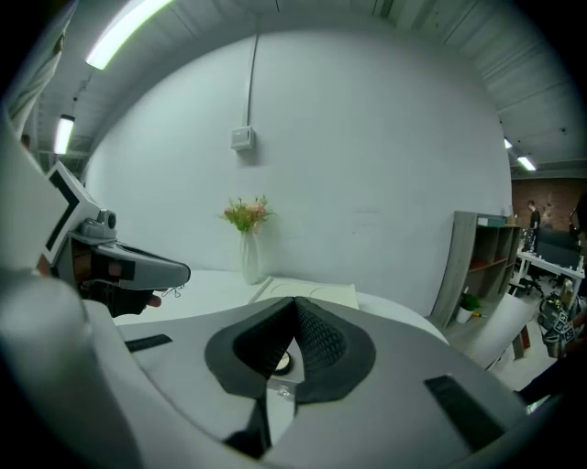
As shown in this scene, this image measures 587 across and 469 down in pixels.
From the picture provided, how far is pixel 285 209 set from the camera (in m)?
0.538

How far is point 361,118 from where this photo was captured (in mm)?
443

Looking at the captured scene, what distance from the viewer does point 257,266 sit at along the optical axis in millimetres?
505

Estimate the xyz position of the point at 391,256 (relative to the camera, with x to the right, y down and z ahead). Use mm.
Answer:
(415, 107, 518)

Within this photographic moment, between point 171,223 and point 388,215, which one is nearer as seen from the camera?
point 388,215

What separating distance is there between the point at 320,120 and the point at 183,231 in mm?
826

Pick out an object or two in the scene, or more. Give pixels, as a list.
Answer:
- compact [281, 362]

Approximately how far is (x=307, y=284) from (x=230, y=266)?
40.6cm

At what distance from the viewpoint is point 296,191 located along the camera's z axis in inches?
20.61

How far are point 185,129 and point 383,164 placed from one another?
3.210 feet

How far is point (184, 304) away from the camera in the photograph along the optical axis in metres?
0.352

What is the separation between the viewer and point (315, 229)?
1.764 feet

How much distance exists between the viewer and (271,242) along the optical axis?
1.849ft

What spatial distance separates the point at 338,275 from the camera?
1.815 feet

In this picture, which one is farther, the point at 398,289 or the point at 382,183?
the point at 398,289

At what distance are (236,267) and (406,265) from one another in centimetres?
77.8

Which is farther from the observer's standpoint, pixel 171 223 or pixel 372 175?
pixel 171 223

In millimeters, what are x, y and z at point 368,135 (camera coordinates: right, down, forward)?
(299, -391, 453)
